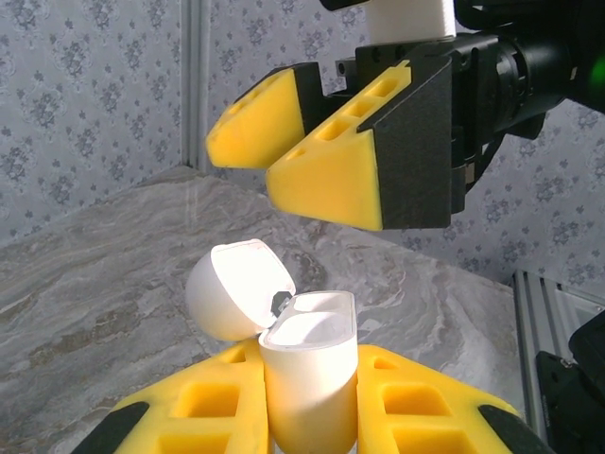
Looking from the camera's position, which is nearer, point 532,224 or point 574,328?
point 574,328

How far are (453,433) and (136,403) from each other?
0.051m

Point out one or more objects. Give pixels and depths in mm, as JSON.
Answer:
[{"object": "white charging case", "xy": [310, 375], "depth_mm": 66}]

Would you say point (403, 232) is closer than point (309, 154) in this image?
No

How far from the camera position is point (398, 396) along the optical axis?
0.225ft

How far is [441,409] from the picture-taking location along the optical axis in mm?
63

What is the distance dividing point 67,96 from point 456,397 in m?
0.653

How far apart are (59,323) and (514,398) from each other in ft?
1.804

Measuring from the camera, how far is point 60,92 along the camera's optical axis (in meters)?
0.538

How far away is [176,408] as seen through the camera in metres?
0.061

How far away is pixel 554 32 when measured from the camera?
16.7 centimetres

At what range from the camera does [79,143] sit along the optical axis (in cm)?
59.5

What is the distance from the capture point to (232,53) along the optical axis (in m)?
0.740

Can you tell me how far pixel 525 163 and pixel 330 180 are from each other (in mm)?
631

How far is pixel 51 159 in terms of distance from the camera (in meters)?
0.560

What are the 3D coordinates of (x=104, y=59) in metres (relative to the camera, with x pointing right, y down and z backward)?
(-0.312, -0.267, -0.583)

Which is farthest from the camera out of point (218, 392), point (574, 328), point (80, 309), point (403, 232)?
point (403, 232)

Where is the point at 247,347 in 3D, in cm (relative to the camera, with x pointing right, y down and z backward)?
(-1.1, 2.6, -7.9)
